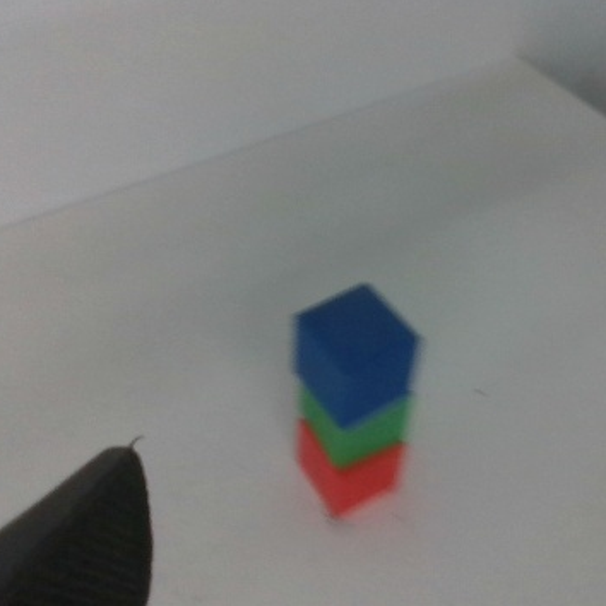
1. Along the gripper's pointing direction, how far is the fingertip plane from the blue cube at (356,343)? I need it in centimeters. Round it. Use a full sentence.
Measured along the approach axis, the fingertips are short of the blue cube at (356,343) by 27 centimetres.
